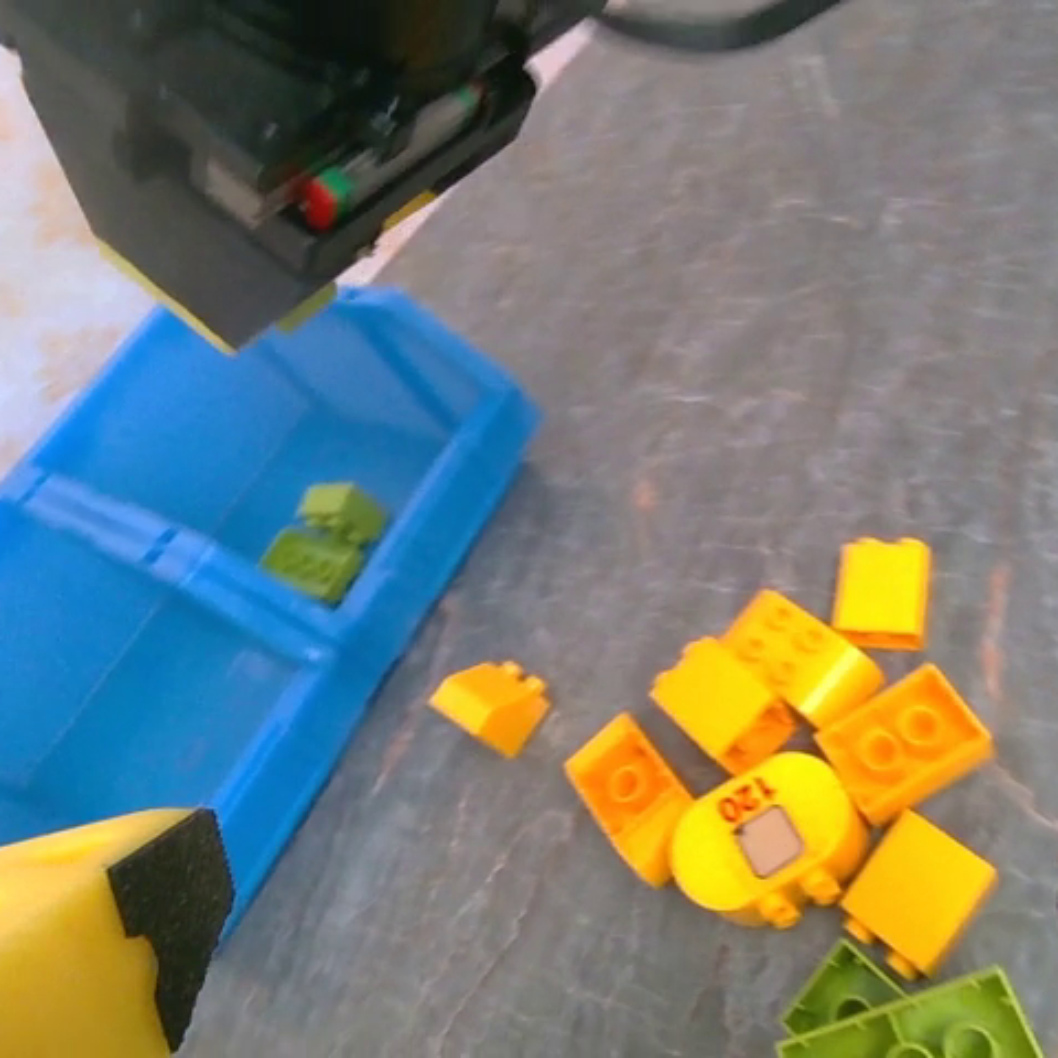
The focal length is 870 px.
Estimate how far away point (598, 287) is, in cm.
53.3
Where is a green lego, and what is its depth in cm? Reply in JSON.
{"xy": [845, 986], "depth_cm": 25.9}
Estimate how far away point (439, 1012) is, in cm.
32.5
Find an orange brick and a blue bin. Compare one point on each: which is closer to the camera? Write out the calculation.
Orange brick: at (913, 739), depth ~ 29.1 cm
Blue bin: at (128, 671), depth ~ 50.9 cm
Comparison: 29.1 < 50.9
Closer to the camera: orange brick
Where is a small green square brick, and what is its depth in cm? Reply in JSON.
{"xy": [309, 563], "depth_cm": 47.5}
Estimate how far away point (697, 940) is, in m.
0.30
